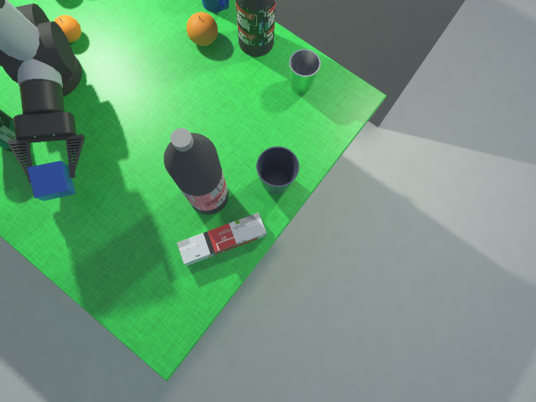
**In this picture, how far from the camera is the bottle at (197, 171)? Answer in inches. Round it. Digits only.**
23

**I'd like to know the distance between the cup at (303, 66) and the box at (221, 239). Answer in inches. Round it. Digits only.**
18

**How much distance separates the camera from the cup at (303, 66)? Answer in inches. Round it. Digits only.**
35

**depth of the box at (221, 239)
Answer in inches. Round it. Digits only.**
31

**Which is closer to where the photo was taken from, the point at (255, 224) or the point at (385, 42)?**
point at (255, 224)

**What's the range from the camera to the point at (48, 55)? Answer in inches. Round it. Digits only.**
29

**The point at (43, 182) and the point at (322, 186): how much farther off is the second one? Answer in inches. Round it. Digits only.**
36

**How far is the point at (211, 38) from me, looking through this camera? Answer in inches. Round it. Digits only.**
36

